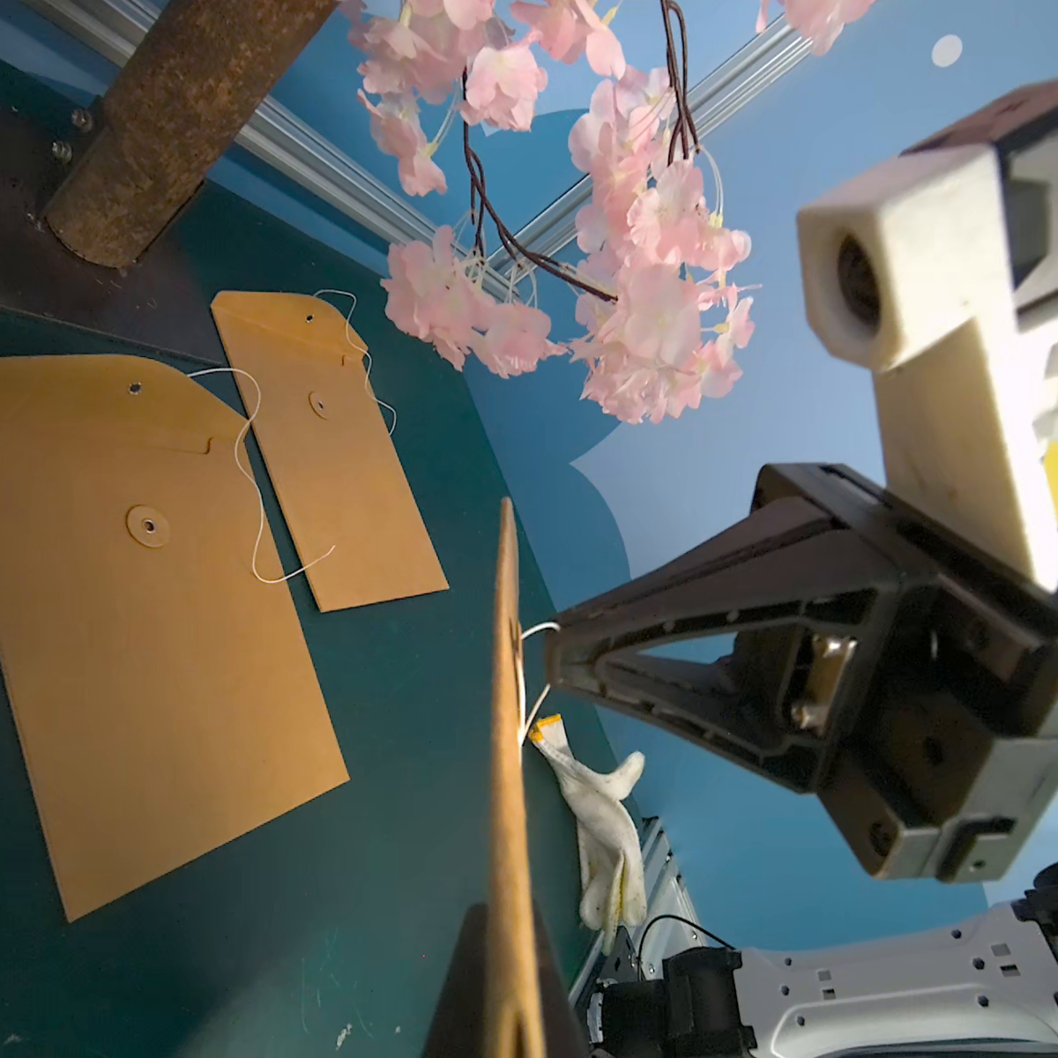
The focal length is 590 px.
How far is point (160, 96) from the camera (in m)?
0.29
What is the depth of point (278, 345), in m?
0.48
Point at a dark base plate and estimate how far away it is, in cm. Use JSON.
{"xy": [144, 306], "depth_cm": 38.1}
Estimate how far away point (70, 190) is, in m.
0.33
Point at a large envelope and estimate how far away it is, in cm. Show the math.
Location: (155, 663)
Edge pixels: (79, 356), (207, 850)
Apparent span = sqrt((207 - 79)^2 + (850 - 356)^2) = 510 px
Real span: about 24.4 cm
Distance from the camera = focal length * real span / apparent span = 590 * 24.4 / 510 = 28.2 cm
